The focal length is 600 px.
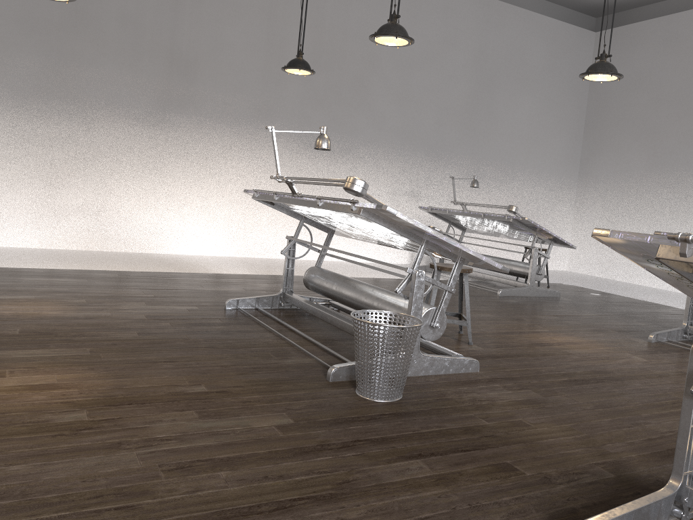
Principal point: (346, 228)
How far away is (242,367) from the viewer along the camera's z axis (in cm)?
310

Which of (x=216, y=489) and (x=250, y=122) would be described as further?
(x=250, y=122)

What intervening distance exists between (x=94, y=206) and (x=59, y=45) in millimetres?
1851

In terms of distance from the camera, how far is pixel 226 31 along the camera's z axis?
7.64 m

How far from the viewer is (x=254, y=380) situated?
9.52 feet

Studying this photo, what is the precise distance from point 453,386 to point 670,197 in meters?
7.85

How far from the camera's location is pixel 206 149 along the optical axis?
7.66 m

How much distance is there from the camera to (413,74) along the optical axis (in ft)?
29.7

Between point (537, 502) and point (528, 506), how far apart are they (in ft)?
0.16

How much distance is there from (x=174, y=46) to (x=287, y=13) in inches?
63.2

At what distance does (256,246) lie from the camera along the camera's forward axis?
26.6ft

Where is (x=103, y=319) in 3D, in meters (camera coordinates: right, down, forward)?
(-1.54, 0.58, 3.80)

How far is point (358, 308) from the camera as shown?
3.99m

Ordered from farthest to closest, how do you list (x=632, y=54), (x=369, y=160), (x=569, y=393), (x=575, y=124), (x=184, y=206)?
(x=575, y=124) → (x=632, y=54) → (x=369, y=160) → (x=184, y=206) → (x=569, y=393)

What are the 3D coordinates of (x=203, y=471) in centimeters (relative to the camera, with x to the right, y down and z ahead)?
(-46, 79, 194)

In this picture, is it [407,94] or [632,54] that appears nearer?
[407,94]

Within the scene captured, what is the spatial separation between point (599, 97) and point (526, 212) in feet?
8.17

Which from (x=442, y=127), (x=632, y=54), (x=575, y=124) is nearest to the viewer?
(x=442, y=127)

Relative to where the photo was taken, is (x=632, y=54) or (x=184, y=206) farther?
(x=632, y=54)

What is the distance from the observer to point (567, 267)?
11062mm

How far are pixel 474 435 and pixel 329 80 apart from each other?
21.8ft

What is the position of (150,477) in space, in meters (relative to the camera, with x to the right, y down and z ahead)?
(-0.61, 0.77, 1.86)

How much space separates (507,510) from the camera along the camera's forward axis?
6.19ft
